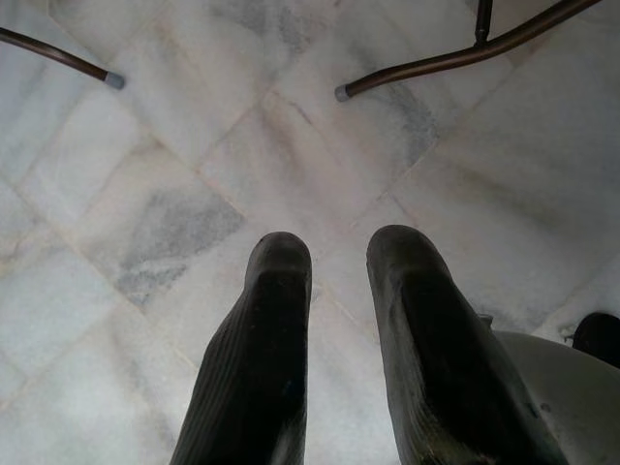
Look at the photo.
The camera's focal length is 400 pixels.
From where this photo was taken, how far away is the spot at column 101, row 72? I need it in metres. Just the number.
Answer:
0.702
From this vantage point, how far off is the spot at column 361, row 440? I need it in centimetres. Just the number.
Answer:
62.0
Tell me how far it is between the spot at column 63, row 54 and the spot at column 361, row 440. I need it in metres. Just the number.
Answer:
0.797
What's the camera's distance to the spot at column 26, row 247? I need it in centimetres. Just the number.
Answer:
72.8
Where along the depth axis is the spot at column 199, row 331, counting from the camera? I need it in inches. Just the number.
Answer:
26.3
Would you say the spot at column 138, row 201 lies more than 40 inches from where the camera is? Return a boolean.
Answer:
false
